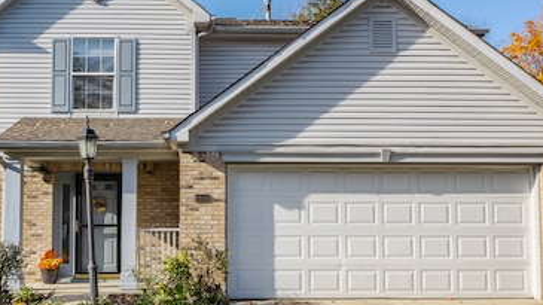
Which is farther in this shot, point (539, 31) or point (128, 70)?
point (539, 31)

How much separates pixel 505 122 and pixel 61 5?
9067 mm

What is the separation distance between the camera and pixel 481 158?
11207mm

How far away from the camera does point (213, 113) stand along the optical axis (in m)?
10.5

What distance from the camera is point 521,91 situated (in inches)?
444

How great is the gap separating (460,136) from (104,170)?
7.21 metres

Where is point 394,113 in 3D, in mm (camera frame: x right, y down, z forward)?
(2136, -683, 11100)

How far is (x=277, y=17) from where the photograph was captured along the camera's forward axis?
31624mm

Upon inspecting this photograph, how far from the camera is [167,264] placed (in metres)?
8.20

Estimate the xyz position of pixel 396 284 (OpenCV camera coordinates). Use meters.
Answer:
(2.13, 2.28, 11.06)

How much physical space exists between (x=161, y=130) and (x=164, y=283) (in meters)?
5.44

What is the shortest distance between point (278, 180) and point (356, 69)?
238cm

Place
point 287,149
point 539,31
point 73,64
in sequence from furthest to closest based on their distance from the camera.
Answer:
point 539,31
point 73,64
point 287,149

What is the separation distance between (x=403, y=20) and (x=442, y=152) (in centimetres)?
243

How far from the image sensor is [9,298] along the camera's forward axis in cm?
1045

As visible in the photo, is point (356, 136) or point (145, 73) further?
point (145, 73)

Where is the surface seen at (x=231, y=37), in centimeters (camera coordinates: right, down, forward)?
(-91, -257, 1377)

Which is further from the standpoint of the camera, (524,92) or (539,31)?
(539,31)

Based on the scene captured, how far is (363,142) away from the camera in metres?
11.0

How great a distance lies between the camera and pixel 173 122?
12.6m

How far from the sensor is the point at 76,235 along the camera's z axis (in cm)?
1311

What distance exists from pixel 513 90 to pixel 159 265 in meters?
6.96

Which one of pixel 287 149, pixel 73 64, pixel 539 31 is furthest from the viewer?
pixel 539 31
